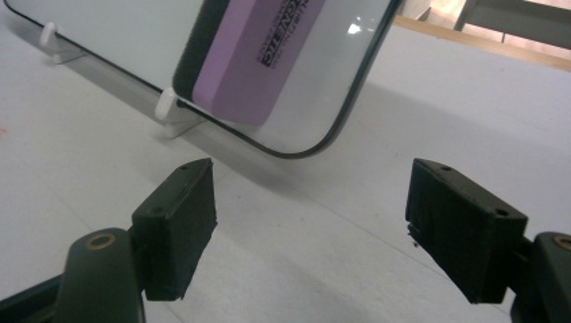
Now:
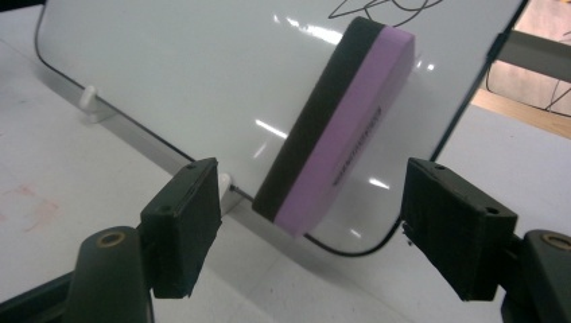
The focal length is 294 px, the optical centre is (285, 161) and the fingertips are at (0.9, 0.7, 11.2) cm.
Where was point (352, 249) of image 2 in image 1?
[296, 150]
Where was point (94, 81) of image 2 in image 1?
[54, 18]
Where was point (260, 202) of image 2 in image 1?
[179, 79]
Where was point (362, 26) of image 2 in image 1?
out of view
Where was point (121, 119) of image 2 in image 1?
[89, 60]
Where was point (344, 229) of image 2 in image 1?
[287, 129]
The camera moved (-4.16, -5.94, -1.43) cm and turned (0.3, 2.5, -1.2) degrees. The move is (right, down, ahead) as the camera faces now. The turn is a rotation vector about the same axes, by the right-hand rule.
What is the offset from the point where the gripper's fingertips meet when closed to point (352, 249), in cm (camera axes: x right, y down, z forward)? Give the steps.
Same point in image 1: (296, 150)
Lens distortion: small
Corrected for the turn = (296, 150) rotated by (-0.3, -2.5, 1.2) degrees = (283, 152)
Shift in y = 152 − 249 = -97 px
Pixels from centre = 152 − 161 = -9 px
Depth = (focal length × move down − pixels from centre × move ahead) ÷ shift = (294 × (-5.94) − (-9) × (-1.43)) ÷ (-97) = (-1746.36 − 12.87) ÷ (-97) = -1759.23 ÷ (-97) = 18.1 cm
Right of the camera = (x − centre x) × depth ÷ focal length = (352 − 285) × 18.1 ÷ 294 = 4.1 cm
Down from the camera = (y − centre y) × depth ÷ focal length = (249 − 161) × 18.1 ÷ 294 = 5.4 cm
Offset = (right, down, depth) − fingertips = (4.1, 5.4, 18.1) − (0.9, 0.7, 11.2) = (3.2, 4.7, 6.9) cm
Is that point where the fingertips would close? no
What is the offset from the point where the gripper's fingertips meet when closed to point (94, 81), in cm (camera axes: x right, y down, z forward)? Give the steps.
Same point in image 1: (54, 18)
Lens distortion: small
Corrected for the turn = (54, 18) rotated by (-0.3, -2.5, 1.2) degrees = (36, 10)
Shift in y = 10 − 81 = -71 px
Pixels from centre = 10 − 161 = -151 px
Depth = (focal length × move down − pixels from centre × move ahead) ÷ shift = (294 × (-5.94) − (-151) × (-1.43)) ÷ (-71) = (-1746.36 − 215.93) ÷ (-71) = -1962.29 ÷ (-71) = 27.6 cm
Right of the camera = (x − centre x) × depth ÷ focal length = (94 − 285) × 27.6 ÷ 294 = -17.9 cm
Down from the camera = (y − centre y) × depth ÷ focal length = (81 − 161) × 27.6 ÷ 294 = -7.5 cm
Offset = (right, down, depth) − fingertips = (-17.9, -7.5, 27.6) − (0.9, 0.7, 11.2) = (-18.8, -8.2, 16.4) cm
Is that point where the fingertips would close? no
